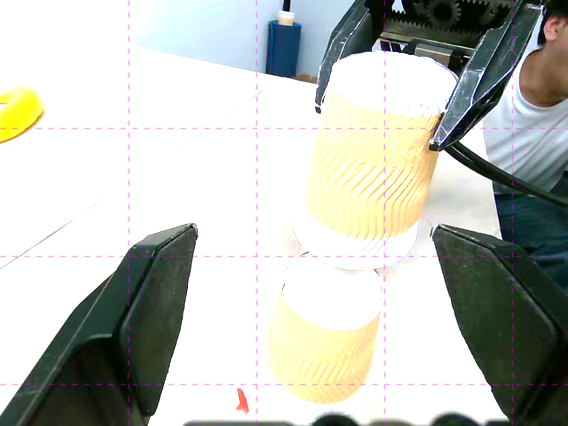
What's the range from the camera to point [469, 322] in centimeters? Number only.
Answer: 8.3
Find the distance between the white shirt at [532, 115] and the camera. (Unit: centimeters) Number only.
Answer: 87.7
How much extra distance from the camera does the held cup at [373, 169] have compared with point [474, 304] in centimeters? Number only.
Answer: 5.4
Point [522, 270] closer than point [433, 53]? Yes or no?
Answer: Yes
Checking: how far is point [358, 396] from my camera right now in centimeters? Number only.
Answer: 20.7
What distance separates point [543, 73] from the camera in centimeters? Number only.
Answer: 82.4
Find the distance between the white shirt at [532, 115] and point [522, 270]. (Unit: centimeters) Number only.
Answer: 104.0
